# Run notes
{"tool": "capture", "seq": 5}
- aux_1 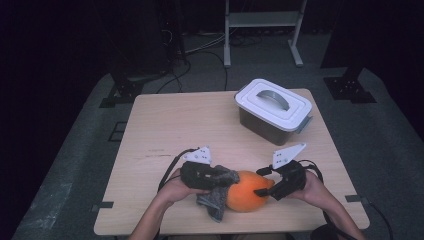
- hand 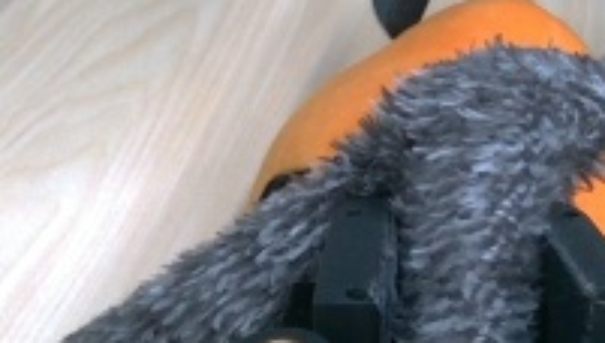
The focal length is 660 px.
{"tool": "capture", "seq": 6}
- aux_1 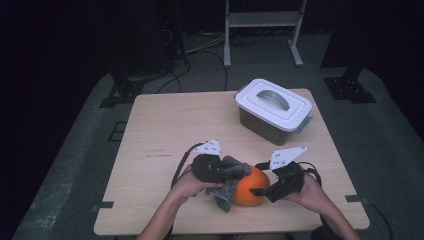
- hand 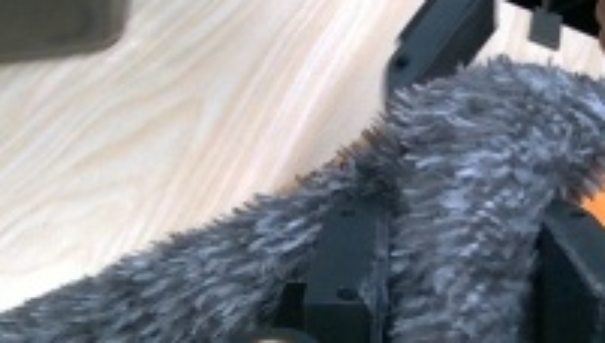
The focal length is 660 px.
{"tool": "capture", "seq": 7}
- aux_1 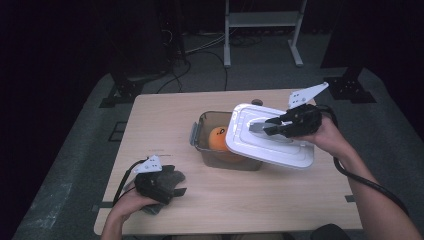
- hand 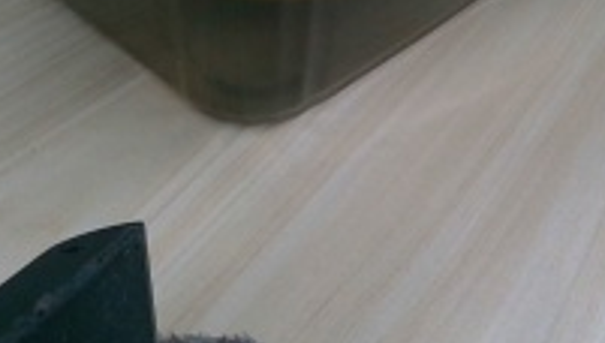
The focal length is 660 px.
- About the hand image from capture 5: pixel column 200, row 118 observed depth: 27.6 centimeters.
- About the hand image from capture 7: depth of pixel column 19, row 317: 6.5 centimeters.
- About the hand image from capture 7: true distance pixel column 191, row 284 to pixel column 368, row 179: 6.6 centimeters.
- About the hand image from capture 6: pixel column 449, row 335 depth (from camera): 8.1 centimeters.
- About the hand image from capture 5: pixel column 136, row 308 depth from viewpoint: 10.4 centimeters.
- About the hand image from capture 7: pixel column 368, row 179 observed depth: 21.3 centimeters.
